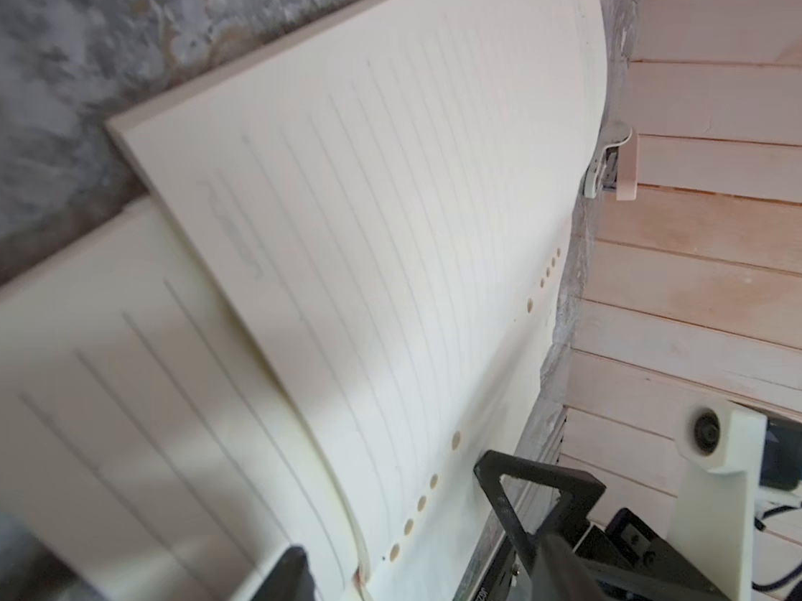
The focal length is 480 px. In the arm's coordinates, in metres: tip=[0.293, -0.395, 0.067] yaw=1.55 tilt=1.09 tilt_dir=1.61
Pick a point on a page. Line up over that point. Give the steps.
Page: pixel (99, 397)
Spot straight below the gripper: (279, 487)
Gap right in the image ≈ -0.027 m
Gap up in the image ≈ 0.038 m
Image right, in the arm's axes = (cos(yaw), sin(yaw)) = (cos(1.55), sin(1.55)) = (0.021, 1.000)
Image up, in the arm's axes = (-sin(yaw), cos(yaw)) = (-1.000, 0.021)
Move = gap right * image right + gap up * image up = -0.027 * (0.021, 1.000) + 0.038 * (-1.000, 0.021) = (-0.039, -0.026) m
Target = tip + move = (0.293, -0.395) + (-0.039, -0.026) = (0.254, -0.421) m
Length of the move = sqrt((-0.039)^2 + (-0.026)^2) = 0.047 m
Lined up before moving (within 0.02 m)? 0.047 >= 0.02, so no
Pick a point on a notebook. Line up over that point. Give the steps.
Notebook: pixel (248, 382)
Spot straight below the gripper: (279, 487)
Gap right in the image ≈ -0.002 m
Gap up in the image ≈ 0.027 m
Image right, in the arm's axes = (cos(yaw), sin(yaw)) = (cos(1.55), sin(1.55)) = (0.021, 1.000)
Image up, in the arm's axes = (-sin(yaw), cos(yaw)) = (-1.000, 0.021)
Move = gap right * image right + gap up * image up = -0.002 * (0.021, 1.000) + 0.027 * (-1.000, 0.021) = (-0.027, -0.001) m
Target = tip + move = (0.293, -0.395) + (-0.027, -0.001) = (0.266, -0.396) m
Length of the move = sqrt((-0.027)^2 + (-0.001)^2) = 0.027 m
Lined up before moving (within 0.02 m)? 0.027 >= 0.02, so no
